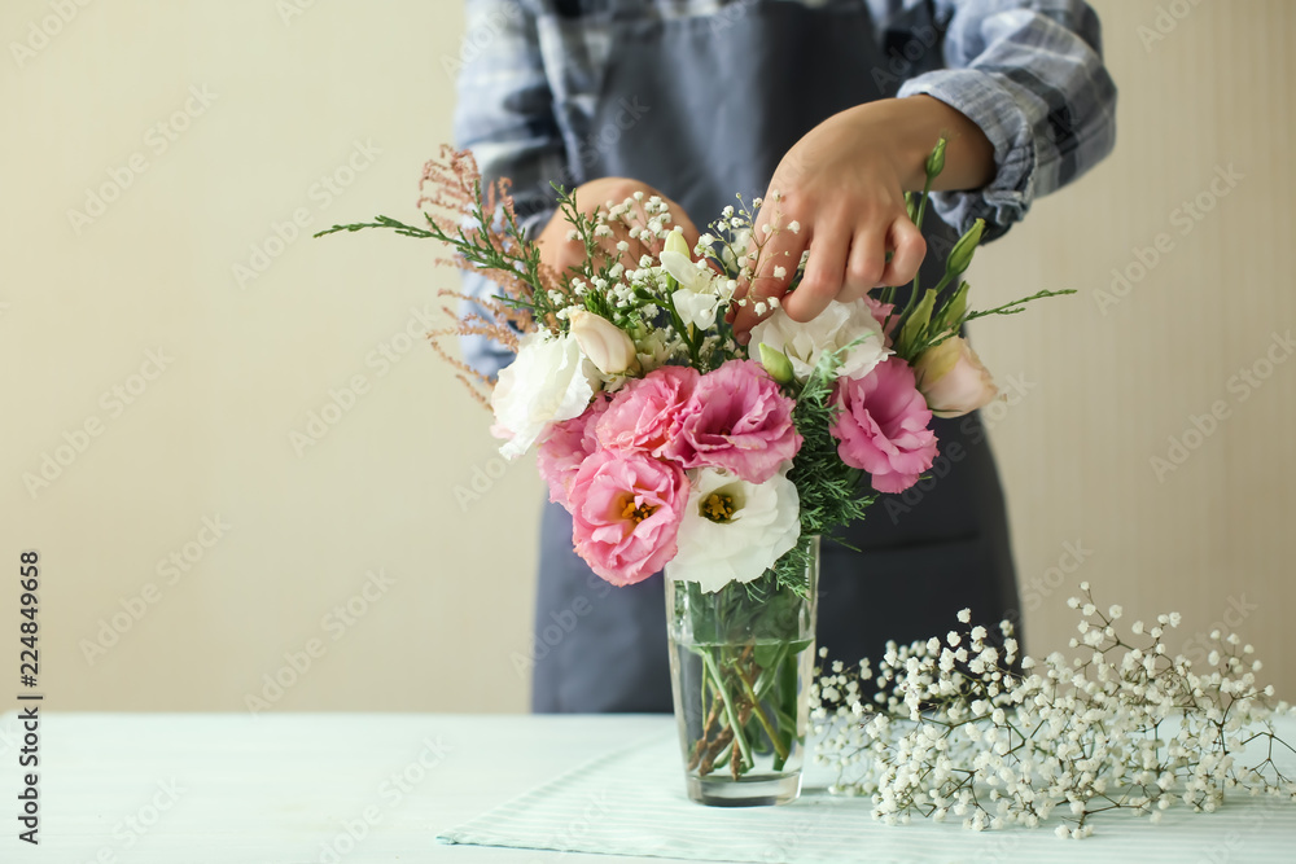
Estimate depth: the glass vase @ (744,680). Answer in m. 0.801 m or so.
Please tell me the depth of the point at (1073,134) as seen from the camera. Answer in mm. Somewhere near 1006 mm.
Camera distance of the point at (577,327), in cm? Somewhere near 73.2 cm.
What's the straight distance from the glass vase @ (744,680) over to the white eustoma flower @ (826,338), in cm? Around 20.0 cm, point to point.
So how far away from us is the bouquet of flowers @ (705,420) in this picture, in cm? Around 73.8 cm.
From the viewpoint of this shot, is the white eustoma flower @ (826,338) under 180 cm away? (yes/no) yes
